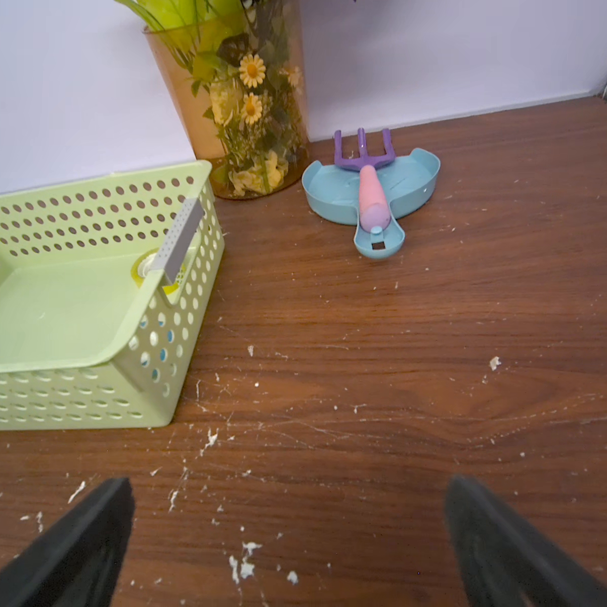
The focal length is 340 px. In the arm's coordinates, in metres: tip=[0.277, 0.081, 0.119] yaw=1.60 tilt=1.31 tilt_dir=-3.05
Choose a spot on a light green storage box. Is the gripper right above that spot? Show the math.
Light green storage box: pixel (35, 340)
Spot straight below the gripper: (333, 591)
Offset right in the image ≈ -0.267 m
Offset up in the image ≈ 0.188 m
Image right, in the arm's axes = (cos(yaw), sin(yaw)) = (cos(1.60), sin(1.60)) = (-0.029, 1.000)
Image up, in the arm's axes = (-sin(yaw), cos(yaw)) = (-1.000, -0.029)
Move = offset right × image right + offset up × image up = -0.267 × (-0.029, 1.000) + 0.188 × (-1.000, -0.029) = (-0.180, -0.272) m
Goal = tip + move = (0.277, 0.081) + (-0.180, -0.272) = (0.097, -0.191) m
Length of the move = √((-0.180)² + (-0.272)²) = 0.326 m
Lined up (within 0.02 m)? 0.326 ≥ 0.02, so no
